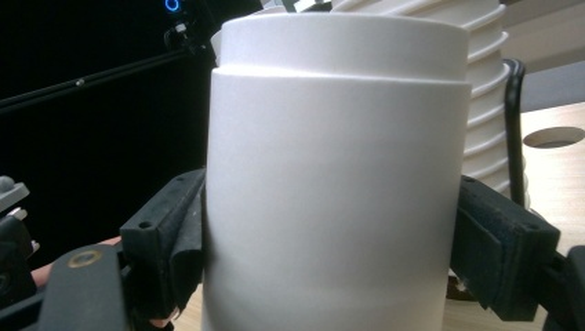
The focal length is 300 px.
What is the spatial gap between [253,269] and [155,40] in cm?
158.8

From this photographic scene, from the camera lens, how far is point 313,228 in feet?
0.200

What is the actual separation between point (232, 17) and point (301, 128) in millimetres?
1725

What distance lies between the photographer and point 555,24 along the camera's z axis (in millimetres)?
1229

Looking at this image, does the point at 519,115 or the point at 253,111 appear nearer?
the point at 253,111

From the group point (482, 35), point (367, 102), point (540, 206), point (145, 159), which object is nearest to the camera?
point (367, 102)

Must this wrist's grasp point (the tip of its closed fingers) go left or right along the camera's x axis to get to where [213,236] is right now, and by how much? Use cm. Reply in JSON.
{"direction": "left", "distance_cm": 2.9}

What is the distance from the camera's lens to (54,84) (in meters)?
1.084

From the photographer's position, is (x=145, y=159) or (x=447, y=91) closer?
(x=447, y=91)

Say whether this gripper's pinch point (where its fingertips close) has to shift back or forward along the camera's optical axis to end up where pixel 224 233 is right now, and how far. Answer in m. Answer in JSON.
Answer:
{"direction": "back", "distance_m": 0.041}

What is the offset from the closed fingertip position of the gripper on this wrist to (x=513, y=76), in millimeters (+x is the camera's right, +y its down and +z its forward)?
(104, -52, 39)

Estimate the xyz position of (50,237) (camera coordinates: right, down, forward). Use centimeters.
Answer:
(-89.9, 27.0, 110.7)

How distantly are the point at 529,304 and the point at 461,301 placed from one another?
0.147 meters

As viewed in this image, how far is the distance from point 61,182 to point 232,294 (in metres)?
1.354

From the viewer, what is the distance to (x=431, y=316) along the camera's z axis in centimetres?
7.5

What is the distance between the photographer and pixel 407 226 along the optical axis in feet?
0.210

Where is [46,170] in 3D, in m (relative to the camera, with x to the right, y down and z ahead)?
(-0.897, 0.018, 1.086)

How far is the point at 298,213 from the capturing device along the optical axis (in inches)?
2.40

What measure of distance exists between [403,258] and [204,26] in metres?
1.685

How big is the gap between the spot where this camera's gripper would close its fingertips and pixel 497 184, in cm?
11.7

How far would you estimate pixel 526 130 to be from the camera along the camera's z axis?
34.0cm

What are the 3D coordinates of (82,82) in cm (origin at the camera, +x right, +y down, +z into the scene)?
(-80.1, -31.9, 113.6)

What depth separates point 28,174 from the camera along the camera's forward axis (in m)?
1.052

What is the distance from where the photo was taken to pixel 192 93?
1537mm

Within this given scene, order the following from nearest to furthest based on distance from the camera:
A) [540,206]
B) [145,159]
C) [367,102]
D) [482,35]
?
[367,102], [482,35], [540,206], [145,159]

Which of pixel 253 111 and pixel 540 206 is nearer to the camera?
pixel 253 111

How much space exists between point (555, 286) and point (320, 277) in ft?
0.155
